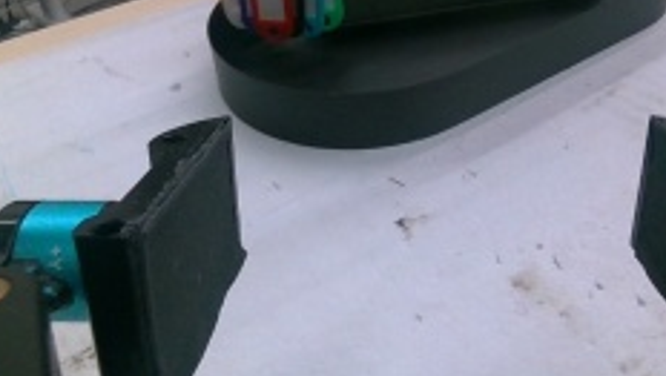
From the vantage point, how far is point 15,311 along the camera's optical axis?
0.07 m

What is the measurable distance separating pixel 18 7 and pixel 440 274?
197.1 cm

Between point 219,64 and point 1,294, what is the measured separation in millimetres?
233

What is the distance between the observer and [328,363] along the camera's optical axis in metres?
0.20

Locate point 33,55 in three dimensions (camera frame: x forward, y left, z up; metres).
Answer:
(0.374, 0.176, 0.078)

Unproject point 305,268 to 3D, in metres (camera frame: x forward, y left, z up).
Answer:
(0.228, 0.009, -0.029)

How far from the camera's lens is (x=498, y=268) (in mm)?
219

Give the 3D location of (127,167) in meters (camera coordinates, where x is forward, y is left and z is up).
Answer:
(0.283, 0.090, 0.009)

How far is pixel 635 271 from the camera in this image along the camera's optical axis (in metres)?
0.21

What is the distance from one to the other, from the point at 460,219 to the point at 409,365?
0.07m

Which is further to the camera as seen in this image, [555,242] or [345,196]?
[345,196]

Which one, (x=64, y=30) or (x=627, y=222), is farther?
(x=64, y=30)

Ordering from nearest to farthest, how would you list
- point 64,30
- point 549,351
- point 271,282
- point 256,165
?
point 549,351
point 271,282
point 256,165
point 64,30

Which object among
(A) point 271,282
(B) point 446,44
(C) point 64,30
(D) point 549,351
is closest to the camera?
(D) point 549,351

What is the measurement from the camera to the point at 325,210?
0.25 metres

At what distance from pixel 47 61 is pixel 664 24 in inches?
14.05

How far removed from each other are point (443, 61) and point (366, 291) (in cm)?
15.5

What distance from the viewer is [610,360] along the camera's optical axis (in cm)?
18.8

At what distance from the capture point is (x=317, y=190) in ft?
0.85

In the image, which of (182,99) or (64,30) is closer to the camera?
(182,99)

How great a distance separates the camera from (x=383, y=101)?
26.0 centimetres

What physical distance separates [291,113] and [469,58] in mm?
112

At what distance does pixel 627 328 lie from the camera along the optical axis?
0.642 ft
